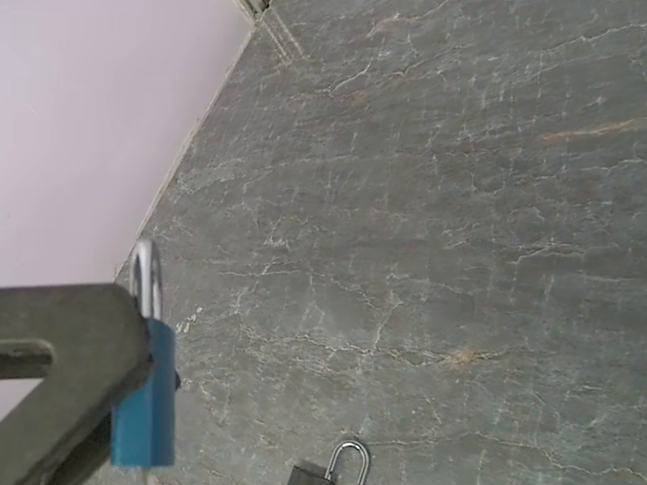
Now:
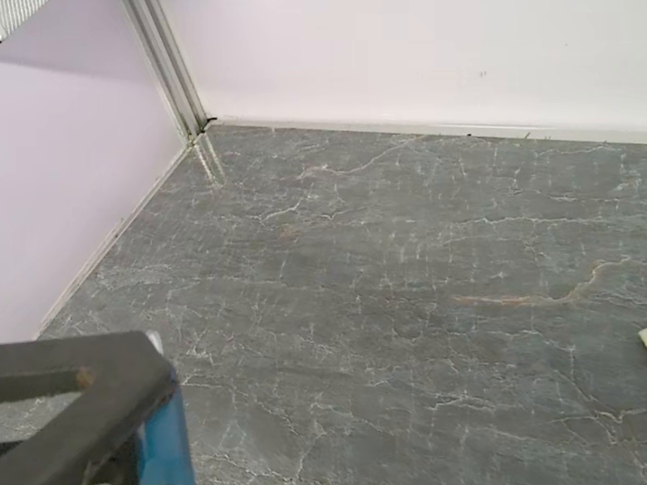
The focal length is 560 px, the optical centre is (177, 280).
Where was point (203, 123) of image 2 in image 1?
out of view
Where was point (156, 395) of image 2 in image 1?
moved
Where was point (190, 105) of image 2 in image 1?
out of view
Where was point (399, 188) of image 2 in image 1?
[481, 22]
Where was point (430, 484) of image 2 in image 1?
[511, 339]
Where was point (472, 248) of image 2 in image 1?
[565, 76]
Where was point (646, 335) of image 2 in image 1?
out of view
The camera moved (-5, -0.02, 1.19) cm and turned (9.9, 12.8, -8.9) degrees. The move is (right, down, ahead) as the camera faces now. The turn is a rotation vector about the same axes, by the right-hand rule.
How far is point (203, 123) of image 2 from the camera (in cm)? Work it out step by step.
In image 1: out of view, so can't triangulate
Depth by eye: about 83.4 cm
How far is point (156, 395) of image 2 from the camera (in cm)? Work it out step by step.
In image 1: it moved, so can't triangulate
Depth by eye: about 11.2 cm
